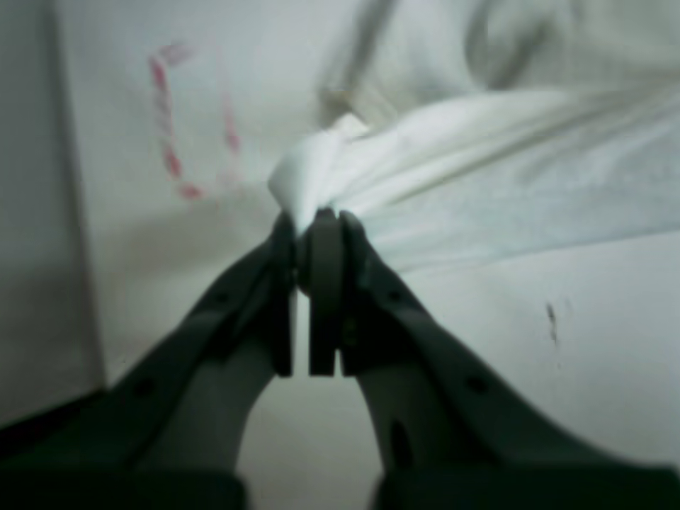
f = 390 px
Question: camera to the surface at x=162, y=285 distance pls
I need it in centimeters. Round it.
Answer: It's about 41 cm away.

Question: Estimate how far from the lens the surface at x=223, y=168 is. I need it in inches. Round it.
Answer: 15 in from the camera.

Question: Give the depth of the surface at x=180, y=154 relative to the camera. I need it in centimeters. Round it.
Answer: The surface at x=180, y=154 sits about 42 cm away.

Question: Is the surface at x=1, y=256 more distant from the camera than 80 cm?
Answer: No.

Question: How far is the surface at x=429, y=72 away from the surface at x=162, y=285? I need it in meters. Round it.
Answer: 0.34 m

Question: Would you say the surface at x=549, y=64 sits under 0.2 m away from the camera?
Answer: No.

